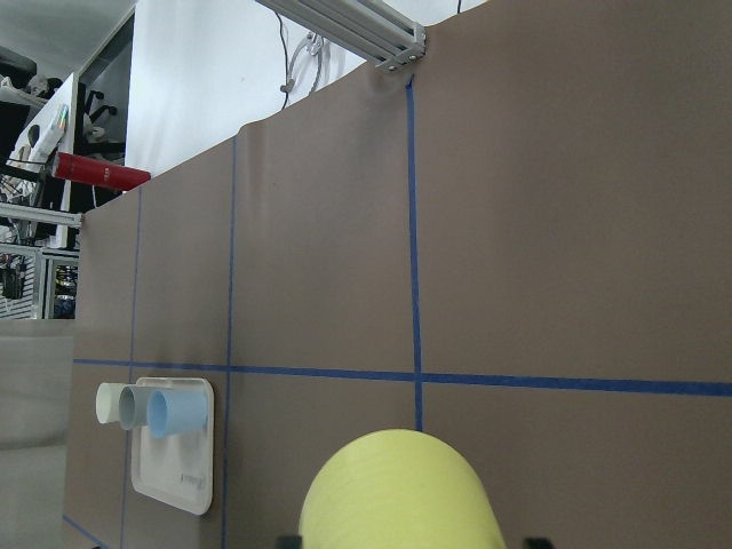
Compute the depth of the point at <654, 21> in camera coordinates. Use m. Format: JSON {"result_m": 0.443}
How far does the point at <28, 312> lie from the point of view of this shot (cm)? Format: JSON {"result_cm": 194.4}
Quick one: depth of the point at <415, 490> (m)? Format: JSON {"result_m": 0.144}
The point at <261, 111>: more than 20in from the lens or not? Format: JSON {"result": true}
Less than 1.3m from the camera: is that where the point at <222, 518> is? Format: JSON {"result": true}
